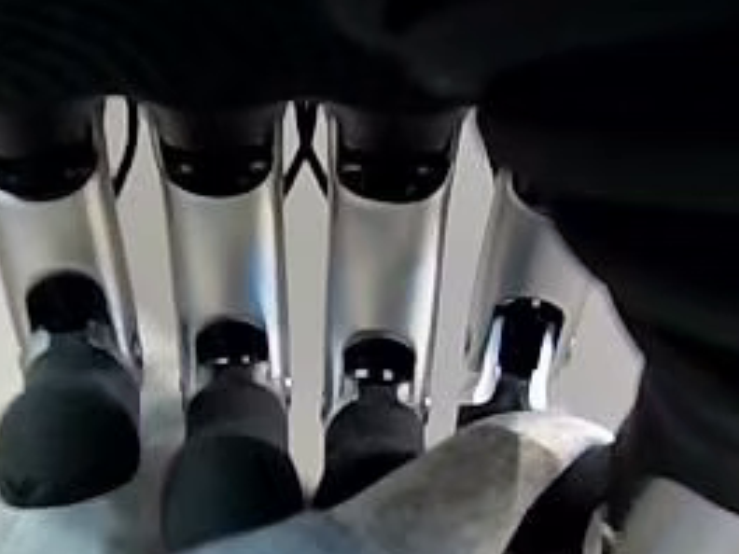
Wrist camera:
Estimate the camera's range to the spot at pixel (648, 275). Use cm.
~6.9 cm
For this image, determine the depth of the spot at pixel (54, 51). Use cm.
~8.1 cm
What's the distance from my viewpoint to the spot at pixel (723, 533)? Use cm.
~9.3 cm
